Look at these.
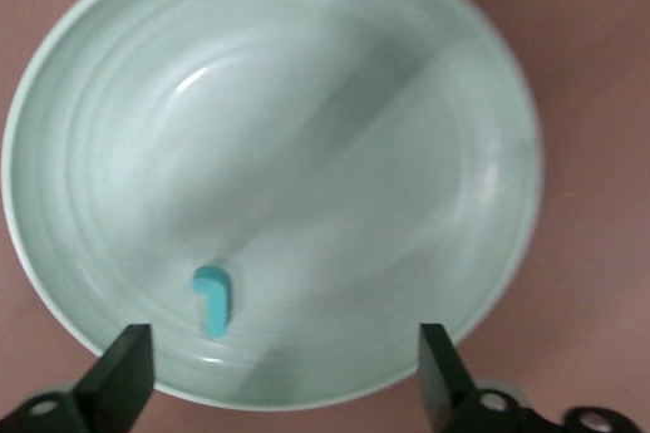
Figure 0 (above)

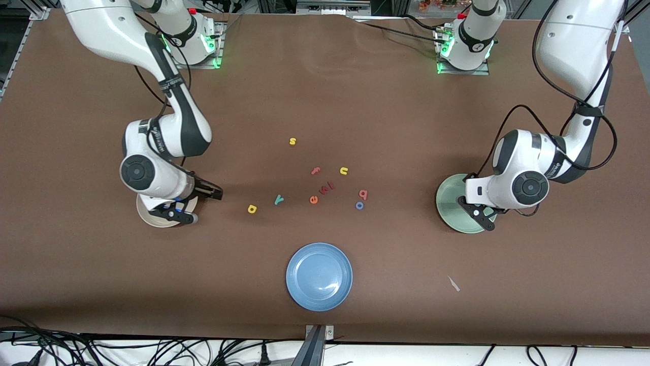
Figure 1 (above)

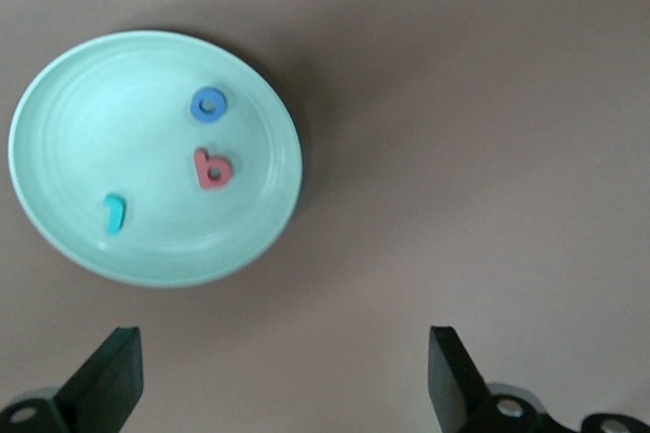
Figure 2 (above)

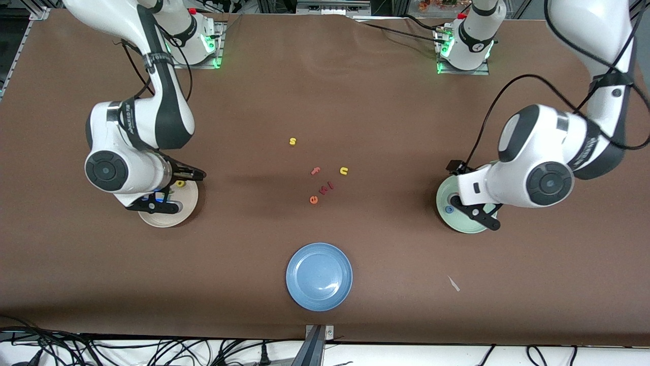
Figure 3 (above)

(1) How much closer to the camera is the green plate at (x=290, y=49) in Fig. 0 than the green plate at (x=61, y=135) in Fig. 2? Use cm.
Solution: 15.9 centimetres
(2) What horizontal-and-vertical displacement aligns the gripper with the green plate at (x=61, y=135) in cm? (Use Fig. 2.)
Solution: Left: 17.0 centimetres, then up: 5.9 centimetres
